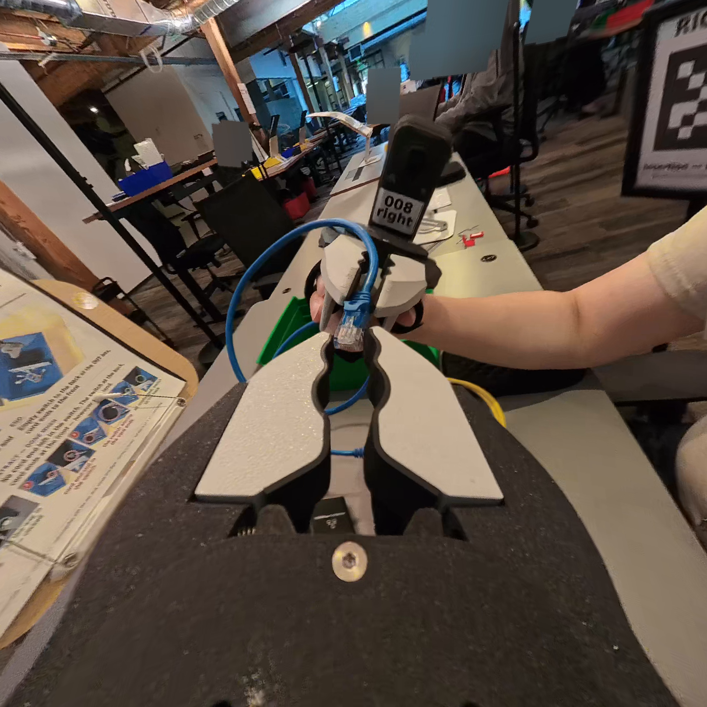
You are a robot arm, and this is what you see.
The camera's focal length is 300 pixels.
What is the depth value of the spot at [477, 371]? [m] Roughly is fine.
Maybe 0.44 metres.
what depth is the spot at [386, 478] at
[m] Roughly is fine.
It's 0.07 metres away.
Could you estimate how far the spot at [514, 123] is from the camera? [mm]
The spot at [514, 123] sits about 1600 millimetres away.
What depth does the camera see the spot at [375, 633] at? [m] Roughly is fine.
That's 0.04 metres.
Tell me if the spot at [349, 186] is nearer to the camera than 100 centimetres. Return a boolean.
false
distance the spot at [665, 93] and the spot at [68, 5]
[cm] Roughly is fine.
My estimate is 522 centimetres.
